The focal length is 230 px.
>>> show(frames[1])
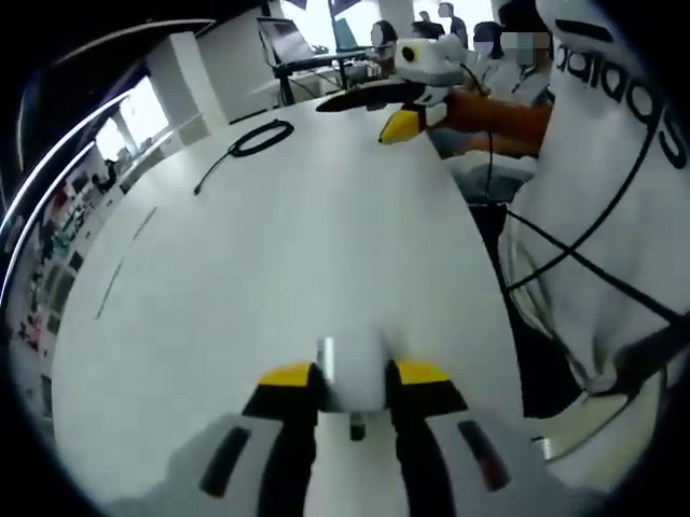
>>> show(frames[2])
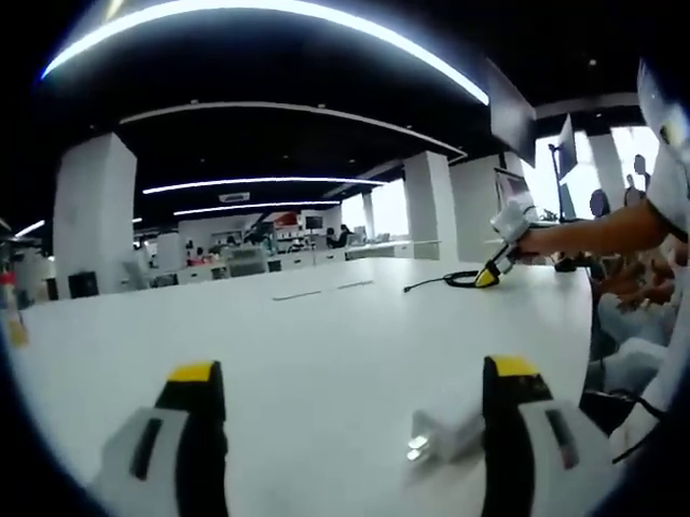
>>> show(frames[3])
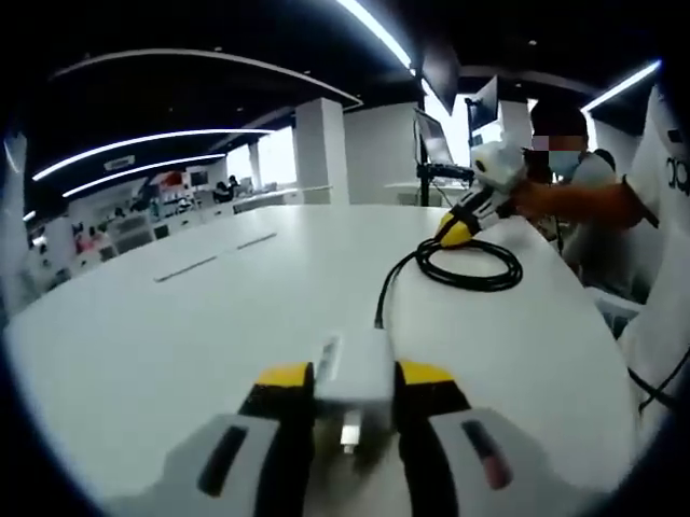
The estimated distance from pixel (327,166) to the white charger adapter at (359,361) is 442.5 cm.
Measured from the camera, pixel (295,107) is 405.4 cm away.
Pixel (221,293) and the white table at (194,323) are 6.4 cm apart.
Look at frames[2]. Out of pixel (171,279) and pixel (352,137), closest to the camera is pixel (171,279).
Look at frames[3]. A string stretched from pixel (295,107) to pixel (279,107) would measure 36.6 cm.
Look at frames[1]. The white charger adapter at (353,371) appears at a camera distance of 9.4 cm.
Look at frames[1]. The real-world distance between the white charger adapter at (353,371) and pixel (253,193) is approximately 26.7 cm.
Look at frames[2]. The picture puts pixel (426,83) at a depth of 221.0 cm.
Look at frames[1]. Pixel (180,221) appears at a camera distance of 28.9 cm.
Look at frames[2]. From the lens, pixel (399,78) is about 212.8 cm away.
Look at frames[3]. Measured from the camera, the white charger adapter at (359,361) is 9.2 cm away.
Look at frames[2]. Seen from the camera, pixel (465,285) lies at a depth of 47.0 cm.
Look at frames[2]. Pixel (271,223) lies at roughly 591.2 cm from the camera.
